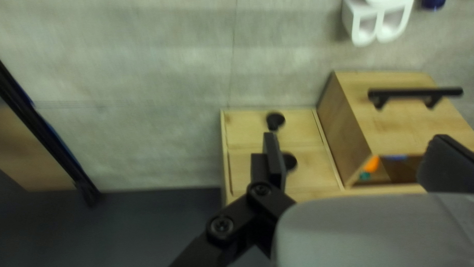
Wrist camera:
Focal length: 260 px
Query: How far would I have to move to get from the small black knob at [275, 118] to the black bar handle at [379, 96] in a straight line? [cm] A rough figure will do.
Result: ~14 cm
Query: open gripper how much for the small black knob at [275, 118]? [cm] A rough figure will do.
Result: Maybe 3 cm.
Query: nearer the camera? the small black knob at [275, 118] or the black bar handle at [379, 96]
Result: The black bar handle is nearer.
